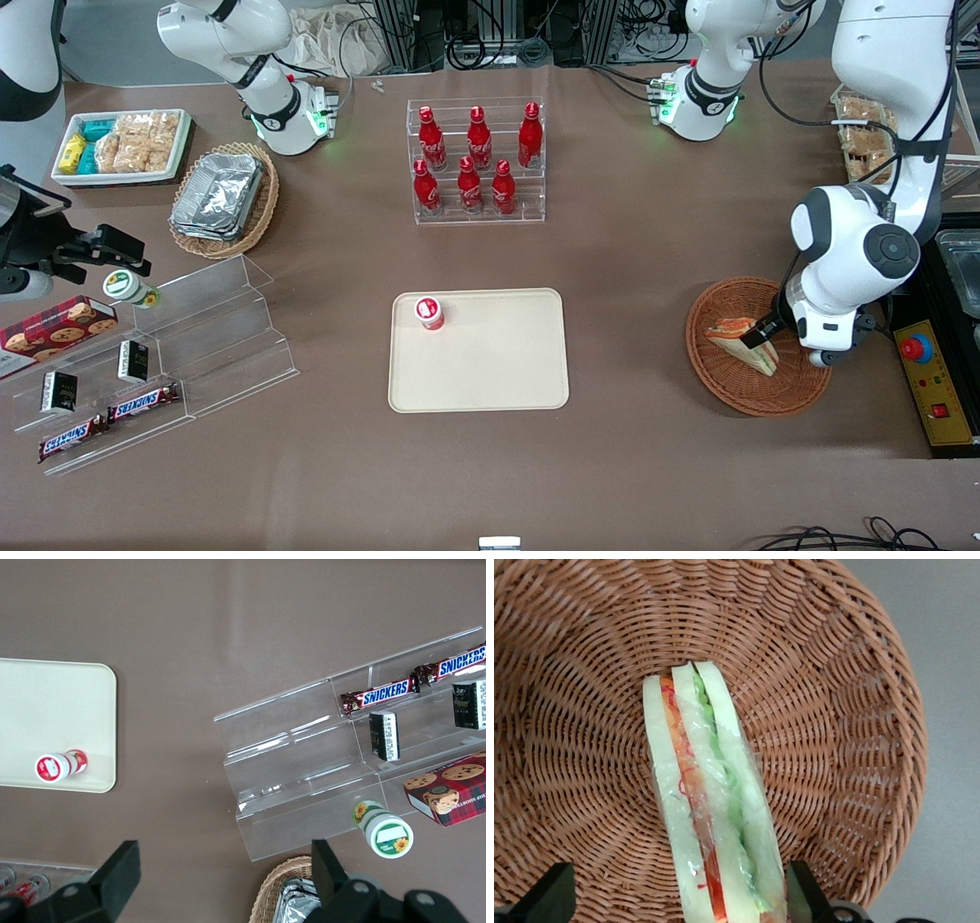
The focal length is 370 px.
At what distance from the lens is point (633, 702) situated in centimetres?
24.9

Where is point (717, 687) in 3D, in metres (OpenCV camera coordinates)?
(-0.011, -0.031, 0.215)

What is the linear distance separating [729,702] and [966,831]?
216mm

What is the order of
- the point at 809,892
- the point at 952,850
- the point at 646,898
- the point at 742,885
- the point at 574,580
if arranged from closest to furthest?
the point at 809,892, the point at 742,885, the point at 574,580, the point at 646,898, the point at 952,850

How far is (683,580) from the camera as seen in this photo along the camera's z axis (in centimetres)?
22.7

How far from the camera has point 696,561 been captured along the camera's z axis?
8.34 inches

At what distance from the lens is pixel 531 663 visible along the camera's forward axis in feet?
0.755

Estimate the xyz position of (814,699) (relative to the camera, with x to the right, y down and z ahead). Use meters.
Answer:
(0.052, -0.028, 0.251)

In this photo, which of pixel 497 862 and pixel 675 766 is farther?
pixel 497 862

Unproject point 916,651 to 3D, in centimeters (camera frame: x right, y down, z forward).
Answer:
(12.7, -6.4, 26.5)

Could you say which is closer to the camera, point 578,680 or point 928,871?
point 578,680

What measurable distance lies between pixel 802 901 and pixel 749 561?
0.582 feet

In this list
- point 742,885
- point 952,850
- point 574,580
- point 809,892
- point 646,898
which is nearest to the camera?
point 809,892

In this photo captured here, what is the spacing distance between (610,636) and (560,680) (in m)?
0.043

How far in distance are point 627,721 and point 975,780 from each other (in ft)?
0.852

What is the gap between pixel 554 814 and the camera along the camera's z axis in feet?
0.839

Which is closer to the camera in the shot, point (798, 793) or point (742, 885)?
point (742, 885)

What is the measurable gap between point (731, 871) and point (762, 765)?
88 millimetres

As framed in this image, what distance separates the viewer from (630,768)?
0.834 feet

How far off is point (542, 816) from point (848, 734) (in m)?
0.221

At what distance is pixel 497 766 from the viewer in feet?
0.775

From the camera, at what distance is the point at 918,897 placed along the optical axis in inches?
11.42

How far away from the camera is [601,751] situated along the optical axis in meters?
0.250
